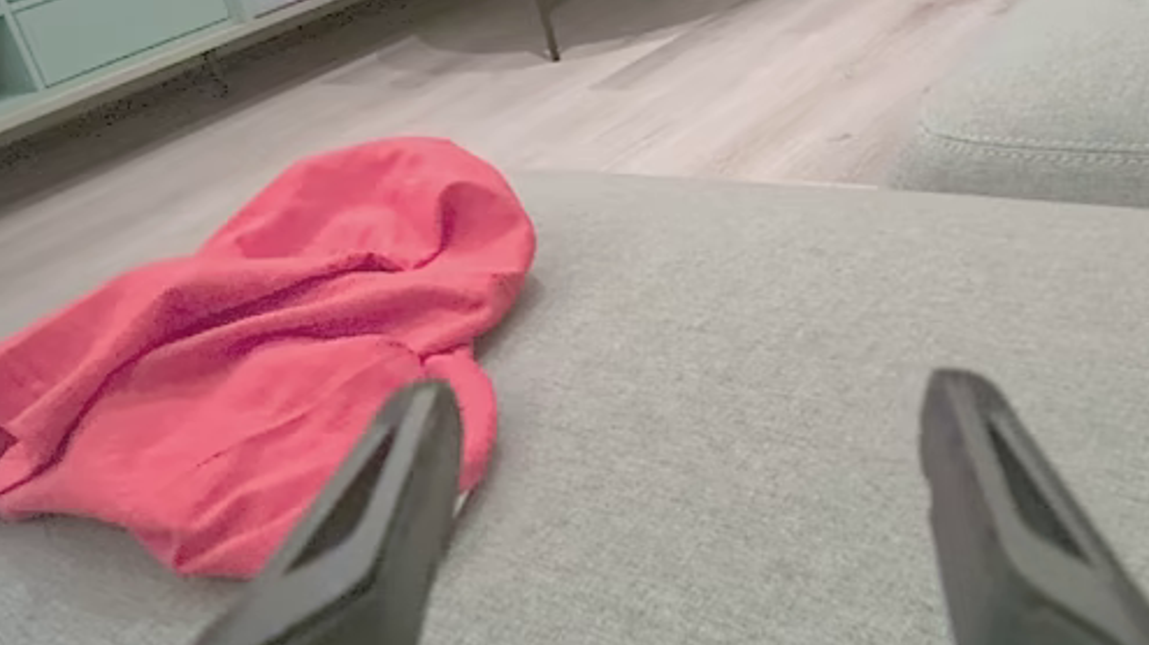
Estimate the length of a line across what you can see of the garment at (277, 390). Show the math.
Physical size ≈ 17.7 cm
Opposite edges: (70, 516), (535, 235)
Size in pixels = sqrt((535 - 70)^2 + (516 - 235)^2) = 543 px
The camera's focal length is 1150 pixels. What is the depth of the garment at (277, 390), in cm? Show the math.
Depth = focal length * physical size / size in pixels = 1150 * 17.7 / 543 = 37.5 cm
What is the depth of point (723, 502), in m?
0.286
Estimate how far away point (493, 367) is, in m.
0.374
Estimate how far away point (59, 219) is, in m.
1.900
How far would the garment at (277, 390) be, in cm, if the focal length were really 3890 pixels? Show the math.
Depth = focal length * physical size / size in pixels = 3890 * 17.7 / 543 = 126.8 cm
